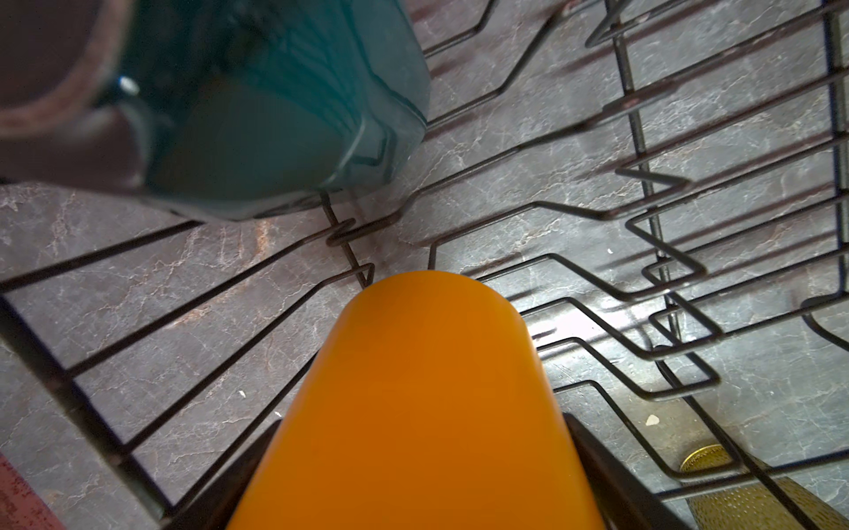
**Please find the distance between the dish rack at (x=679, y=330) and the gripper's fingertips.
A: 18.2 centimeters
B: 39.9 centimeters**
A

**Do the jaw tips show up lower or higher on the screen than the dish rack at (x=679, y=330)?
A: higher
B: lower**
B

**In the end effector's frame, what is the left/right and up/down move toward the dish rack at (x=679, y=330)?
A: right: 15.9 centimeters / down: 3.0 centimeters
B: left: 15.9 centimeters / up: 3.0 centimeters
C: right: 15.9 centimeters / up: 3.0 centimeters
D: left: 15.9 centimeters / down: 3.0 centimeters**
A

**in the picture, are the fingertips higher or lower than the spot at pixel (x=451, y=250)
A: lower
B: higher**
A

